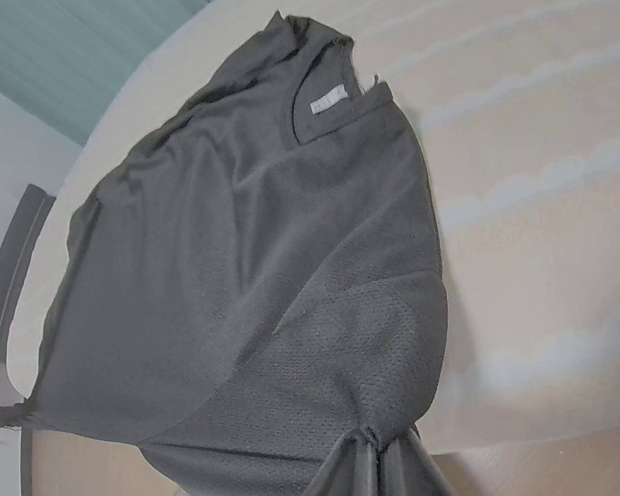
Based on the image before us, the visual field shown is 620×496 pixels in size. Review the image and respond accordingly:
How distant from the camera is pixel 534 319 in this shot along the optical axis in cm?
10.2

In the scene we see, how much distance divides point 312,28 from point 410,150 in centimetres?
24.2

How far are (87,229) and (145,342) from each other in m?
0.269

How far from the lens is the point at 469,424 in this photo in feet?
0.362

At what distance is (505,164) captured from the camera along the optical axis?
0.136 metres

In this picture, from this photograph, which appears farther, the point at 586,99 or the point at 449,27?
the point at 449,27

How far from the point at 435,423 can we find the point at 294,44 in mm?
353

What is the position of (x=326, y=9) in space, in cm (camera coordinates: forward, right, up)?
(35.0, 0.9, 30.8)

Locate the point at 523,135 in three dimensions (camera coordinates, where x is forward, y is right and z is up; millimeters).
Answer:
(137, 112, 63)

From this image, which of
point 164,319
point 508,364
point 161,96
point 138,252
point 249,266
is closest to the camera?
point 508,364

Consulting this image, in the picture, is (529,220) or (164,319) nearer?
(529,220)

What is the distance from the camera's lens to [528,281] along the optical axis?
0.355 feet

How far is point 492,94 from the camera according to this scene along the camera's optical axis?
0.159 m

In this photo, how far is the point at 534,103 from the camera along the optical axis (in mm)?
141

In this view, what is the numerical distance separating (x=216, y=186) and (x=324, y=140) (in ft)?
0.346

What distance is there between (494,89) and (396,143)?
0.074 metres

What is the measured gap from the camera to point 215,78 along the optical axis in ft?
1.159

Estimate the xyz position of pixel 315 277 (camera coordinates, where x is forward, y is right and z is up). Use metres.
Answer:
(0.158, 0.002, -0.015)

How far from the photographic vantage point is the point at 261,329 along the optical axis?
17.3 centimetres

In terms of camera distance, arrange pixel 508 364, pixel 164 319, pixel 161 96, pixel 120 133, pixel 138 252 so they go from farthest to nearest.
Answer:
pixel 120 133 > pixel 161 96 > pixel 138 252 > pixel 164 319 > pixel 508 364

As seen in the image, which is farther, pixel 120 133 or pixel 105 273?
pixel 120 133

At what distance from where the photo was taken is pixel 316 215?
0.183m

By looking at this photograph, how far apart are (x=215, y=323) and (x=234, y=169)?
123mm
